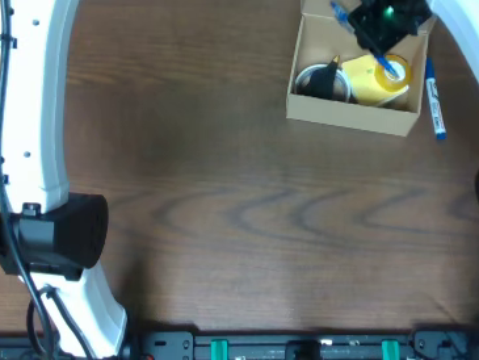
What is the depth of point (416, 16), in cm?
69.8
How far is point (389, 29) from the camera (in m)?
0.736
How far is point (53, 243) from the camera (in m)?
0.423
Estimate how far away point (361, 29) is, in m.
0.735
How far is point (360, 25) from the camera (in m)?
0.735
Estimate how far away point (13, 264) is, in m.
0.509
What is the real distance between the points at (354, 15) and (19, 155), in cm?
44.6
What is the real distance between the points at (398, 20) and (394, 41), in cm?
3.5
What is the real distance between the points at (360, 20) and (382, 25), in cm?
2.8
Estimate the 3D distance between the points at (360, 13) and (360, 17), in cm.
0.5
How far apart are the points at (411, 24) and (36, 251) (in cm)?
48.9
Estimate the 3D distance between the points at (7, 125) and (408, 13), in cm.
45.4
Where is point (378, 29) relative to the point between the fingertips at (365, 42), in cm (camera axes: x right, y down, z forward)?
0.1, -0.2, -10.4
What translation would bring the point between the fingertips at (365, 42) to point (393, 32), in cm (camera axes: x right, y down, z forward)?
1.9, 0.1, -10.3
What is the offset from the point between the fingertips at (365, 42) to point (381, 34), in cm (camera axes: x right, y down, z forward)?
0.4, 0.4, -10.5
